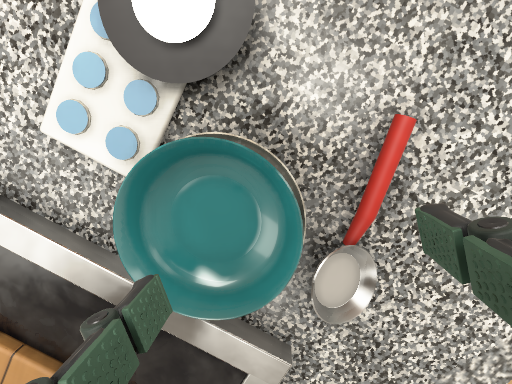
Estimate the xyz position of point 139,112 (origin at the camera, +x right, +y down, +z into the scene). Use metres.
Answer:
(-0.124, -0.084, 0.329)

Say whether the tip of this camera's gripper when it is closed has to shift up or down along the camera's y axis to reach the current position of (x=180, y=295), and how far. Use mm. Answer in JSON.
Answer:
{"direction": "down", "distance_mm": 70}

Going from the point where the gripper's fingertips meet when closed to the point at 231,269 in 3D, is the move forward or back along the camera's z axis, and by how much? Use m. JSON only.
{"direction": "forward", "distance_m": 0.172}

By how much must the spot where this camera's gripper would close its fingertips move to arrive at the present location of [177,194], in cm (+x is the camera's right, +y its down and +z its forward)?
(-9.8, -3.5, 16.2)

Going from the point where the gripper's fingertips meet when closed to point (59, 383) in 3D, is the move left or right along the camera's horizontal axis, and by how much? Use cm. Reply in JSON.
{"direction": "left", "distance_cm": 8.0}

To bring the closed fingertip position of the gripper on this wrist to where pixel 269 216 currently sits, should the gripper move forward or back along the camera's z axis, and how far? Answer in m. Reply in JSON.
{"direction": "forward", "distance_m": 0.155}

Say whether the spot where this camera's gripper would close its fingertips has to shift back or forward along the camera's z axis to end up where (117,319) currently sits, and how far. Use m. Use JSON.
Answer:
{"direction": "back", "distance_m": 0.032}

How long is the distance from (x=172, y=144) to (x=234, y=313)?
0.569 feet

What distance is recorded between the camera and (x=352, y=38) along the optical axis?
31.0 centimetres

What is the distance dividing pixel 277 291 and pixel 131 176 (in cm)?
17.3

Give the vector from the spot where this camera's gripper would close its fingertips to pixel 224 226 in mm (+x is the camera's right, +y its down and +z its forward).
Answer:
(-49, -1, 165)

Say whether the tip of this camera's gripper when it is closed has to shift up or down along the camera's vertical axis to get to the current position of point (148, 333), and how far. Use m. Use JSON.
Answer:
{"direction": "down", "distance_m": 0.030}

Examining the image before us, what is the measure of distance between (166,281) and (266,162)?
6.63 inches

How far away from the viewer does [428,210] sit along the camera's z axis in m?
0.143

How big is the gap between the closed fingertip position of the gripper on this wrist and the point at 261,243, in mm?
165

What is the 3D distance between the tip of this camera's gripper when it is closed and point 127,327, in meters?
0.082

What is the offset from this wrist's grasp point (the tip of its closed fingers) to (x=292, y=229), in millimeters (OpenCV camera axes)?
(20, -2, 131)

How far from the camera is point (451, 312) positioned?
366mm

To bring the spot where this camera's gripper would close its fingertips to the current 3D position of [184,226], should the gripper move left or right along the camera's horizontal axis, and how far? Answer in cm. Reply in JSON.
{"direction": "left", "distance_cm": 9.3}

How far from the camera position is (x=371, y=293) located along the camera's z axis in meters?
0.357
